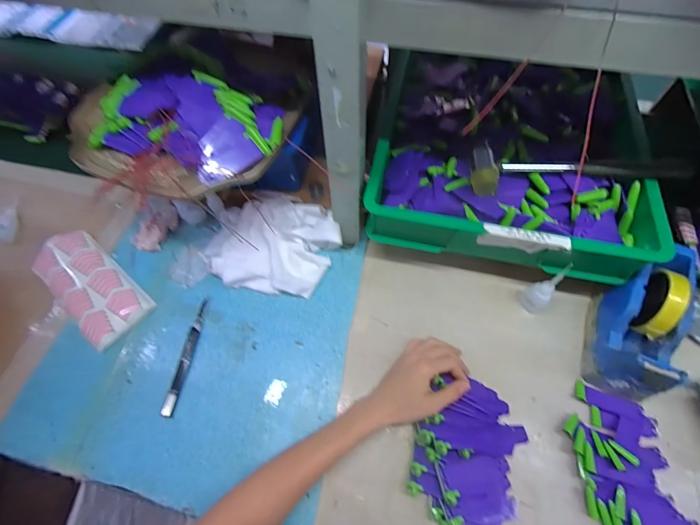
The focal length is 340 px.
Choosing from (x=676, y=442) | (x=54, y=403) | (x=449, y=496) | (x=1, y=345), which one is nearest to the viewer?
(x=449, y=496)

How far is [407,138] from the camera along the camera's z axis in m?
0.52

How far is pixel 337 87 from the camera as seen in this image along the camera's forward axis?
327mm

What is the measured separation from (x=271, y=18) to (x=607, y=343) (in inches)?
21.34

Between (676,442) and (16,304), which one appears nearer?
(676,442)

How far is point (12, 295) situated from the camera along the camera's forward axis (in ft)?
1.82

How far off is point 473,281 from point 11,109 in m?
1.00

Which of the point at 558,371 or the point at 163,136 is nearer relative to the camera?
the point at 163,136

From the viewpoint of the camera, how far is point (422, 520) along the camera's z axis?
15.55 inches

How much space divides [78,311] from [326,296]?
1.225 ft

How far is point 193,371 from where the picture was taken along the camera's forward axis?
0.48 metres

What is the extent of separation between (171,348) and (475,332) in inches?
17.37

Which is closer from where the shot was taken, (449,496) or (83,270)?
(449,496)

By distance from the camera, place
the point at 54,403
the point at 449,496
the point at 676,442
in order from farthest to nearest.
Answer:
the point at 54,403
the point at 676,442
the point at 449,496

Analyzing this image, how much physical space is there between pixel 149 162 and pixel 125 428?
34.3cm

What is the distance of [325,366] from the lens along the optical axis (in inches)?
18.76

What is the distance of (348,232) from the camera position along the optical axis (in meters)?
0.53

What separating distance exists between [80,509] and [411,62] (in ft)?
2.96

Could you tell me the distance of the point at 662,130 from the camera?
0.64 meters

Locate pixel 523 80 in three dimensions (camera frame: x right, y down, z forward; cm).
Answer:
(27.8, -29.2, 54.4)

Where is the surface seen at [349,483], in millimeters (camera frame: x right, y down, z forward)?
(0, 268, 412)

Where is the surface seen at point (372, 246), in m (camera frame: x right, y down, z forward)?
(0.038, -0.026, 0.570)

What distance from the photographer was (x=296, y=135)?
45.3cm
